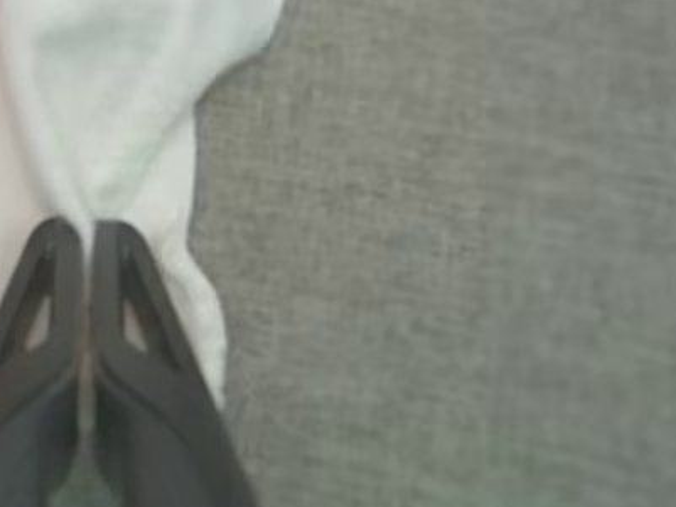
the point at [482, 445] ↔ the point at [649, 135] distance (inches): 1.8
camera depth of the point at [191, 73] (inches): 4.0
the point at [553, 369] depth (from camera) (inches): 4.4
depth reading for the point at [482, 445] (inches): 4.2
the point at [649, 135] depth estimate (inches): 4.8
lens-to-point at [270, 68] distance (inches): 4.3
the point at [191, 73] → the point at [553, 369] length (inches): 2.2
